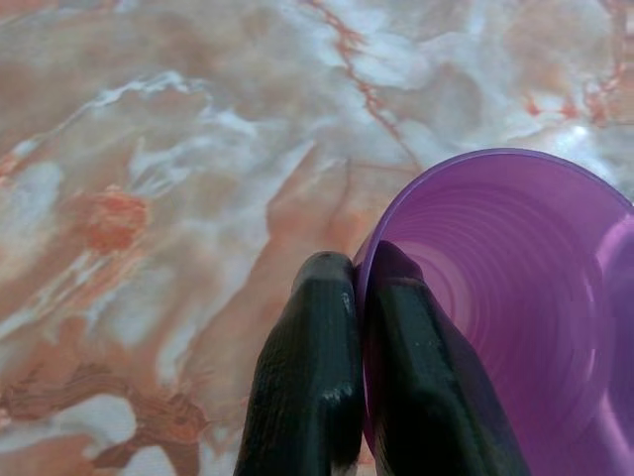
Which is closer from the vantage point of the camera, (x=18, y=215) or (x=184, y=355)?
(x=184, y=355)

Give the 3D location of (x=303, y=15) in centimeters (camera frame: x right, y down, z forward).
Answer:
(-1.3, -16.5, 29.6)

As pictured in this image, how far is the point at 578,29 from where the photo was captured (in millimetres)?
287

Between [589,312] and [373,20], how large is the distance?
0.26m

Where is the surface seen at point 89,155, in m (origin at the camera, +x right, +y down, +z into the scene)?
(-0.139, -0.049, 0.238)

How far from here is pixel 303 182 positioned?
22.6 cm

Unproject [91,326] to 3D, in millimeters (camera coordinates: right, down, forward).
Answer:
(-110, 43, 190)

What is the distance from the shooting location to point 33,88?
266 mm

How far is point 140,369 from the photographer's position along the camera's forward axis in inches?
7.10

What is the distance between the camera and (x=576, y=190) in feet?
0.34

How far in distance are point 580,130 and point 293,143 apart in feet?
0.58

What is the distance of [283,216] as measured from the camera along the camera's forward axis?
21.6 centimetres

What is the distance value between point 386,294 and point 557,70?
0.28 meters

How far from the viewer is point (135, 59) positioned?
0.907 ft

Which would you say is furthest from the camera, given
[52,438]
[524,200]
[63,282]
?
[63,282]

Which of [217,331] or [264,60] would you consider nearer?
[217,331]

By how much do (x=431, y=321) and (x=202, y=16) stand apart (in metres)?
0.31

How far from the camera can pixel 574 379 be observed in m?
0.12

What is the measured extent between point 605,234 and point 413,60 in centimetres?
20.4

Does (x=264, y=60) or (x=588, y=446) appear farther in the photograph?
(x=264, y=60)

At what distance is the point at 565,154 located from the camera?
236 millimetres

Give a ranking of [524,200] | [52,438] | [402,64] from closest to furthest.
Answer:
[524,200] < [52,438] < [402,64]
